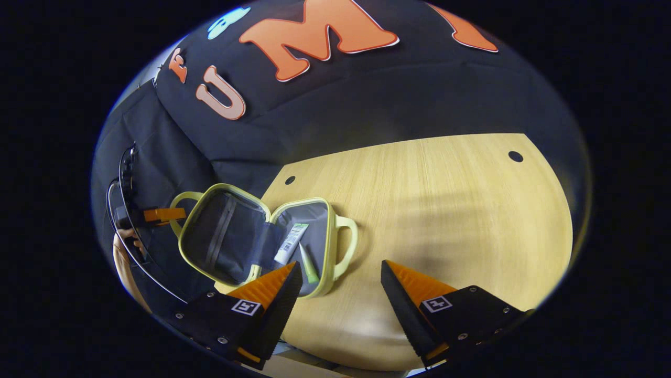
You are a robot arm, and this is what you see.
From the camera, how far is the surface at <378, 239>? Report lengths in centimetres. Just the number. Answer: 36.6
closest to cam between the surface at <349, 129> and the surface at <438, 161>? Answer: surface at <438, 161>
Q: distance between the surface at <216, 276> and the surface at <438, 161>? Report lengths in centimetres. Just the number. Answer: 73.5
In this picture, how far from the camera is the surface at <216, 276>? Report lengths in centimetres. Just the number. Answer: 32.5
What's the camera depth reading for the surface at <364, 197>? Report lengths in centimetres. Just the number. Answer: 47.2
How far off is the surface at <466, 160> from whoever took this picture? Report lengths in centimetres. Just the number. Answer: 37.5
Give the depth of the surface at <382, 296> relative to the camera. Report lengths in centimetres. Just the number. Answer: 26.7
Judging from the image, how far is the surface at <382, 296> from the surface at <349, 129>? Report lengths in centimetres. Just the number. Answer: 55.7
